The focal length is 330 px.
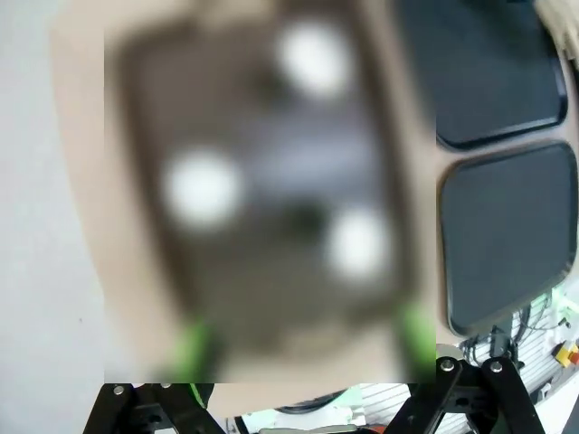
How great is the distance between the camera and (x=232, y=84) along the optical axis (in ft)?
1.040

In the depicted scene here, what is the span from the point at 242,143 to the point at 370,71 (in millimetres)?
168

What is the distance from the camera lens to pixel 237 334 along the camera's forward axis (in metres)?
0.384

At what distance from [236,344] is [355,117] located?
30.5 centimetres

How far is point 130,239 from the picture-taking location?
33.5 cm

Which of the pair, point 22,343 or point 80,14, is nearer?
point 80,14

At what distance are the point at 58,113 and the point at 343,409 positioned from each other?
2.277ft

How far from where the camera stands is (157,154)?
31.9 cm

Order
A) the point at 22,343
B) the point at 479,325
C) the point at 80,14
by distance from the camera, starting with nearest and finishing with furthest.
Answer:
the point at 80,14 < the point at 22,343 < the point at 479,325

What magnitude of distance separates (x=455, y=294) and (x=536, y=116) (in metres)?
0.314

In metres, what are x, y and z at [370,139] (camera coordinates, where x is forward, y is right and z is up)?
(0.357, 0.086, 0.108)

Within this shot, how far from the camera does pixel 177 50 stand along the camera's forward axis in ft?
0.972

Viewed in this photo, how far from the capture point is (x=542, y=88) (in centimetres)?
38.7

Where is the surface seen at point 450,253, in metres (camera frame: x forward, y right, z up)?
(0.412, 0.211, -0.027)

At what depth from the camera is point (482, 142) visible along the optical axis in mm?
385

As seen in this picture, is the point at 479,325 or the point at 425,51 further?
the point at 479,325

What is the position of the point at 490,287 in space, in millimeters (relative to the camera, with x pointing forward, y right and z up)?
(444, 305, -85)

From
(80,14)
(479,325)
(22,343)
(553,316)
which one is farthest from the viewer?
(553,316)

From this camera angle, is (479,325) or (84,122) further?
(479,325)

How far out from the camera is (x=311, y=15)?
0.312 meters

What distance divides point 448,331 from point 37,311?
1.935 feet

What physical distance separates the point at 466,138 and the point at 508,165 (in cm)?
9.4

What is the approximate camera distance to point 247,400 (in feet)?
1.351
